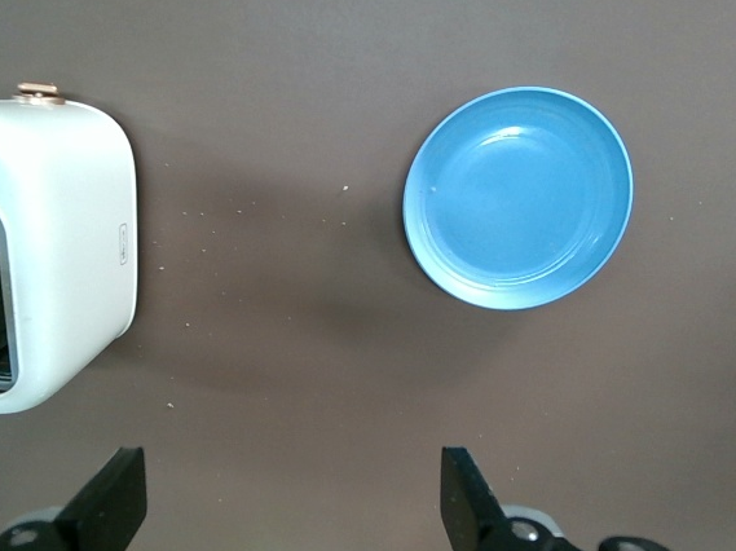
Would swinging the camera right bring the toaster closer to the middle of the image?
no

If you cut the photo in half but wanted to keep the blue plate @ x=519, y=197, which half would you throw away, right or left?
left

Should a planner that only sees the left half of the picture be able to grasp the toaster?
yes

